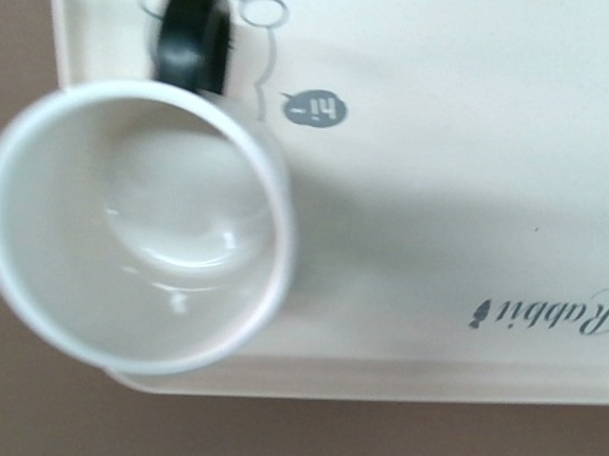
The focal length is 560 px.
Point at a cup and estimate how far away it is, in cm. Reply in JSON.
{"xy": [136, 222], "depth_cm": 25.5}
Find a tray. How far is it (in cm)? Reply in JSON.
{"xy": [511, 114], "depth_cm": 25.3}
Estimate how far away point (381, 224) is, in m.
0.266
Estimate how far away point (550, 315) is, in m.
0.289
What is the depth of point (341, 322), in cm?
28.1
